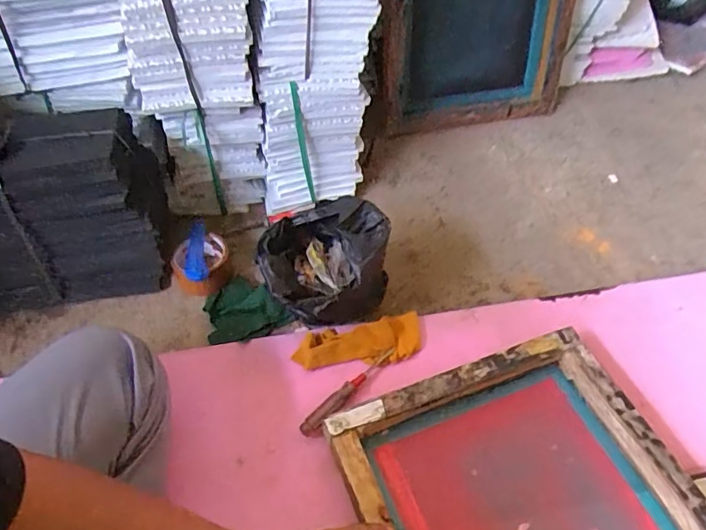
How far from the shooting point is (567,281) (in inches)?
32.62

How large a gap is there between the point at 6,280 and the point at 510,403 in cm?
70.5

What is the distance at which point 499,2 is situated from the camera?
0.940 m

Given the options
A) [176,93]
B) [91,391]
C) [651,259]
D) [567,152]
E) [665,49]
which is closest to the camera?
[91,391]

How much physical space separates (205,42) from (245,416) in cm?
47.9

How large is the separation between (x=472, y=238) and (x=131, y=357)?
1.851 ft

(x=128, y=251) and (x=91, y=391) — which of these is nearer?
(x=91, y=391)

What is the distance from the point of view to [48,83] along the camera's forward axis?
2.372ft

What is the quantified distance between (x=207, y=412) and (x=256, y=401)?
0.064m

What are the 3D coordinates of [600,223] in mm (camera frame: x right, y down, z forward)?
(415, -69, 898)

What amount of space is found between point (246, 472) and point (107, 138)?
17.91 inches

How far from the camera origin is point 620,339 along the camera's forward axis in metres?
0.744

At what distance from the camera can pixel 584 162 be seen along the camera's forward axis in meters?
0.985

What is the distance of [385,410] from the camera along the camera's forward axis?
63.4 centimetres

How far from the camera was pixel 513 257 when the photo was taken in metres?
0.860

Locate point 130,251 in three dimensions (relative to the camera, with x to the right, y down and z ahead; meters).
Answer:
(-0.323, -0.020, 0.740)

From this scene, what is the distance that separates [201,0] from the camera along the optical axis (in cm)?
62.1

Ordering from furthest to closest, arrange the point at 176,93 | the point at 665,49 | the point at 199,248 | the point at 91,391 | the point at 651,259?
the point at 665,49
the point at 651,259
the point at 199,248
the point at 176,93
the point at 91,391

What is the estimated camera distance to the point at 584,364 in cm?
68.5

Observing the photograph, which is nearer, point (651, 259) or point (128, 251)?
point (128, 251)

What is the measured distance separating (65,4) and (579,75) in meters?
0.941

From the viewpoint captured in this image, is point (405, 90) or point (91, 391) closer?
point (91, 391)

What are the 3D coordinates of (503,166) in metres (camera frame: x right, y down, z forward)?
(0.276, -0.182, 0.979)
